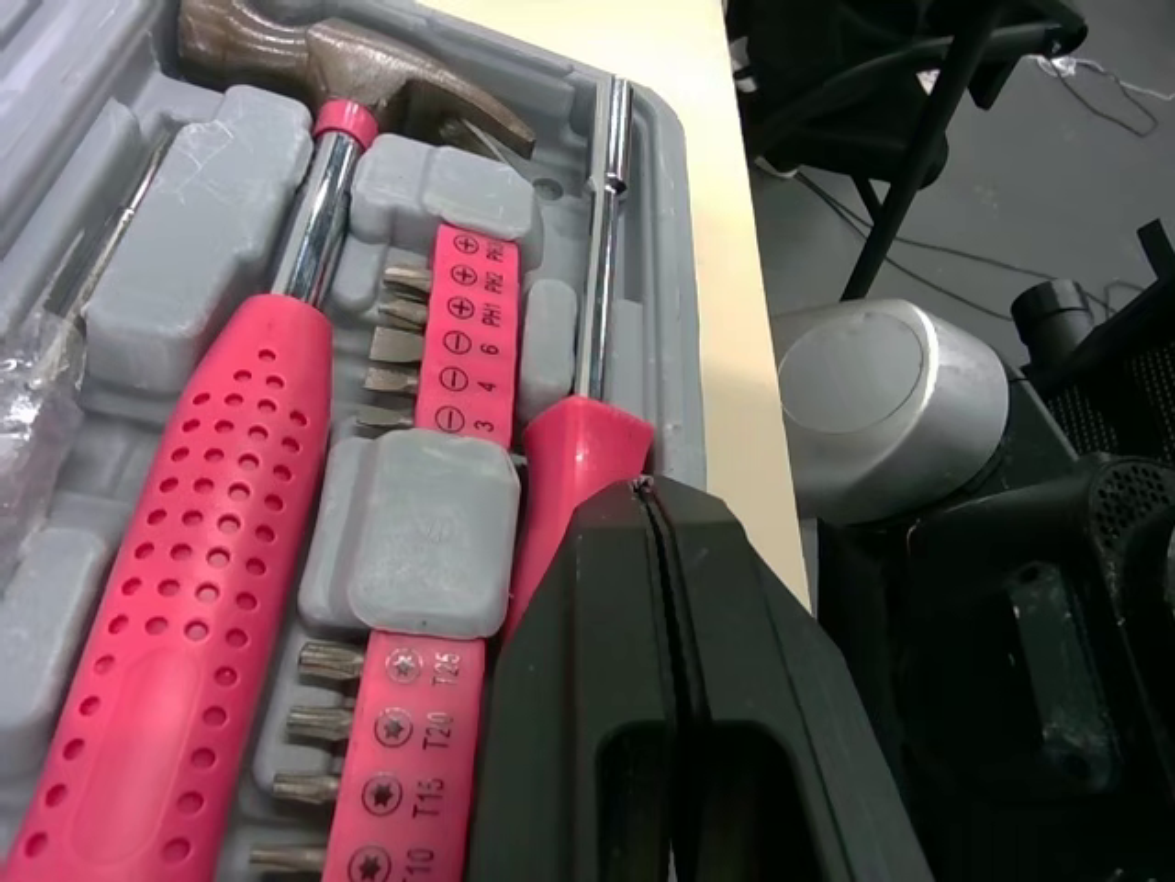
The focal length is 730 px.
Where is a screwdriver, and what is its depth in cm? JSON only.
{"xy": [133, 803], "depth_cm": 7.9}
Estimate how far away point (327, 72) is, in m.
0.146
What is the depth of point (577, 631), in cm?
6.4
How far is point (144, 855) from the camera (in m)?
0.077
